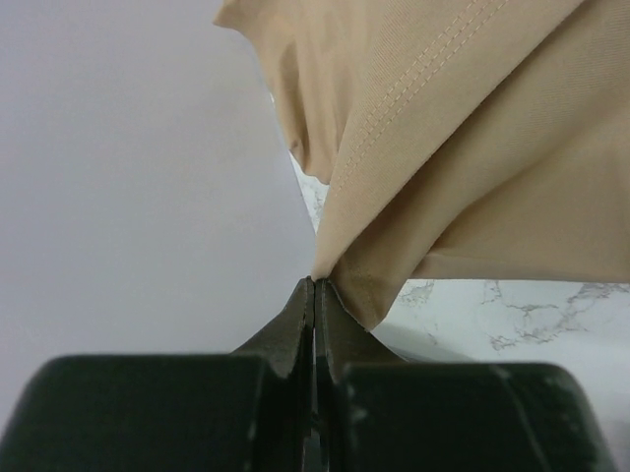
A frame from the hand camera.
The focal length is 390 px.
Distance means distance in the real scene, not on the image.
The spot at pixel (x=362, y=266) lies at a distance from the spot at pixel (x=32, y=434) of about 0.13 meters.
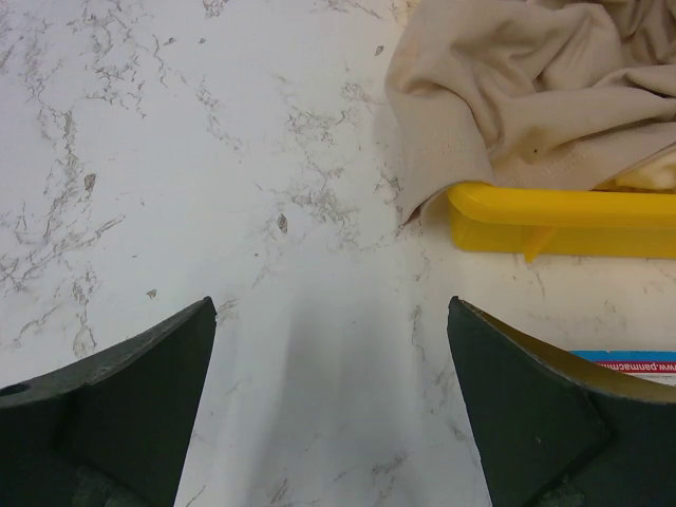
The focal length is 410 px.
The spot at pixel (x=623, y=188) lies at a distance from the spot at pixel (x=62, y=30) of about 0.42 meters.
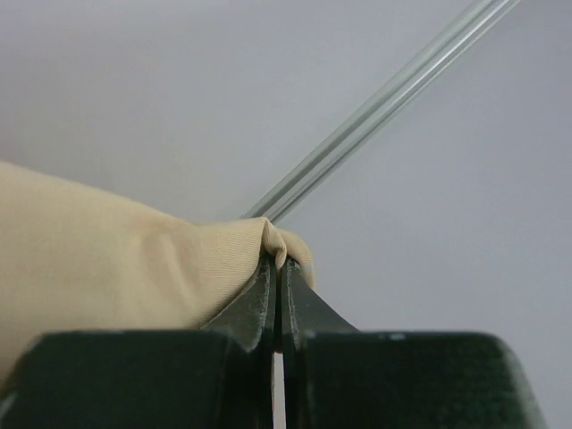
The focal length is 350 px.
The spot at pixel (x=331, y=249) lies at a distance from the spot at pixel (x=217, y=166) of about 0.17 meters.
